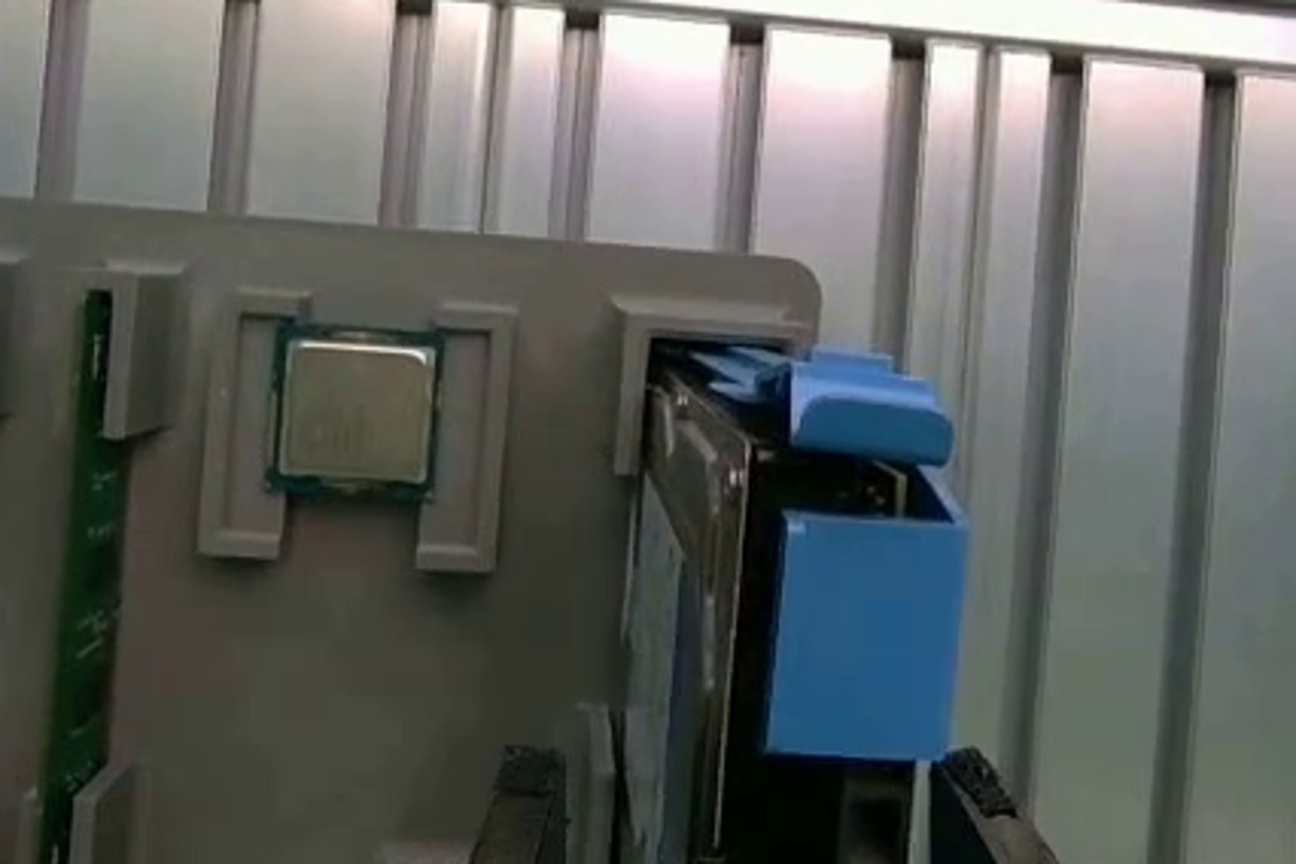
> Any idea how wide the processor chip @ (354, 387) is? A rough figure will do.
Approx. 3 cm
